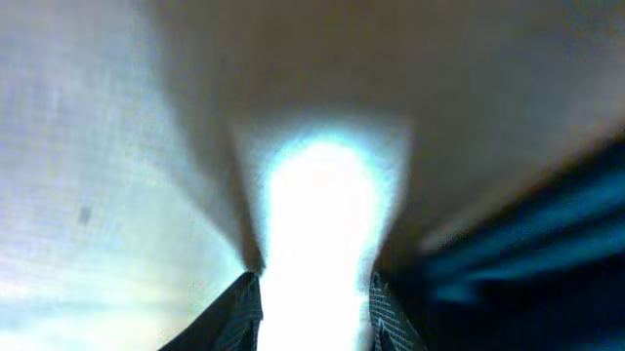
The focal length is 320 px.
Between point x=238, y=223 and point x=156, y=116, the lens is nearest to point x=156, y=116.
Going straight from point x=555, y=188 to point x=74, y=204 covers 0.115 metres.
The picture puts point x=555, y=188 at a depth of 0.071 metres.
Between point x=58, y=182 and point x=364, y=245, the distance is 0.077 metres.
